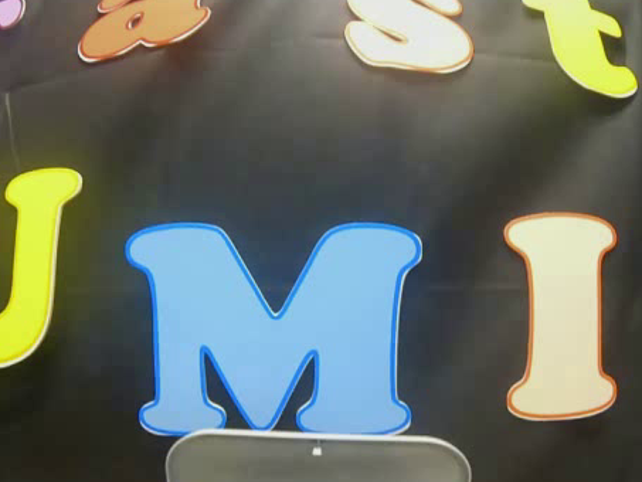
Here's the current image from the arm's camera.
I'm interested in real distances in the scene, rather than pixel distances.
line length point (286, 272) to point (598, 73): 0.60 m
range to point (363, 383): 0.50 m
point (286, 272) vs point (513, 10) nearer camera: Point (286, 272)
